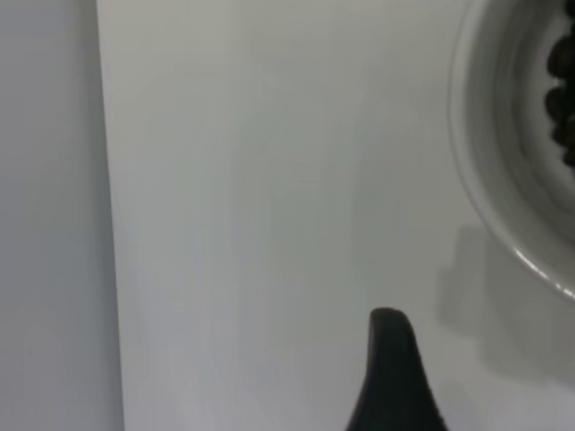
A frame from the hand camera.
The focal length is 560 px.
| the point at (483, 392) z-depth | 20.9 cm |
| the point at (415, 61) to the point at (483, 392) dist | 12.3 cm |
| the point at (415, 61) camera distance | 20.0 cm |
